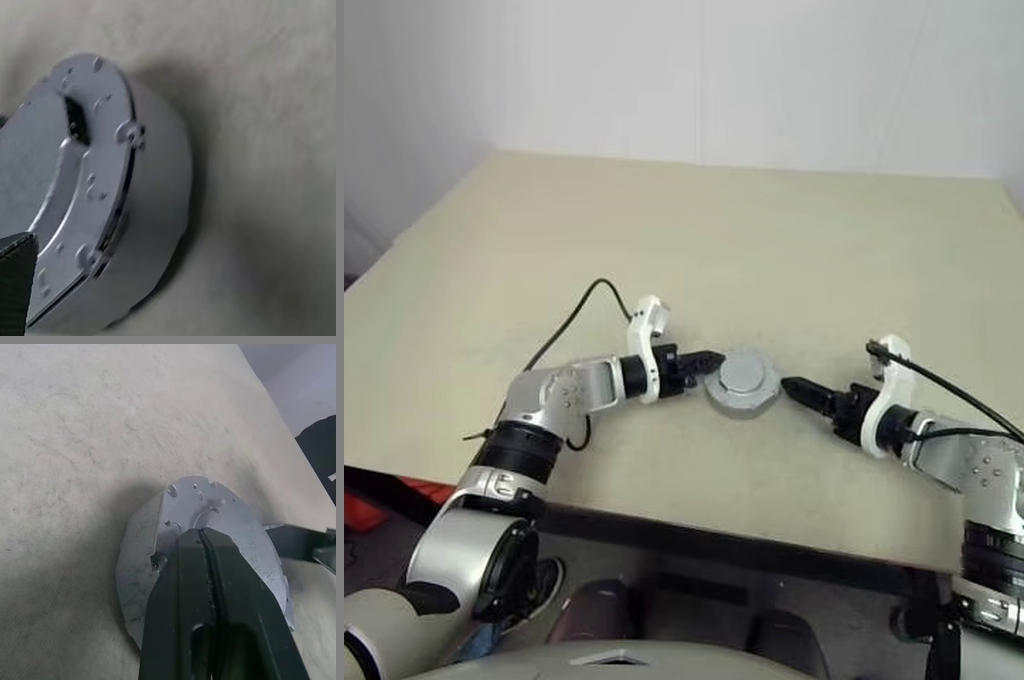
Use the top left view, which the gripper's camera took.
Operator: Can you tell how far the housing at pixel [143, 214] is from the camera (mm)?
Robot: 117 mm
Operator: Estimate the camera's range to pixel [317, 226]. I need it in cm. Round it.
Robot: 11 cm
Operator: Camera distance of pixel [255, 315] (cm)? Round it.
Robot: 11 cm
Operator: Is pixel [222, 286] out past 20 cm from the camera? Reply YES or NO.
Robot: NO
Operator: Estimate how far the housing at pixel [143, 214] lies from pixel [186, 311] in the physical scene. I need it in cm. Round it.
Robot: 3 cm
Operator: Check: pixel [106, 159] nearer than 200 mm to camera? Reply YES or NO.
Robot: YES
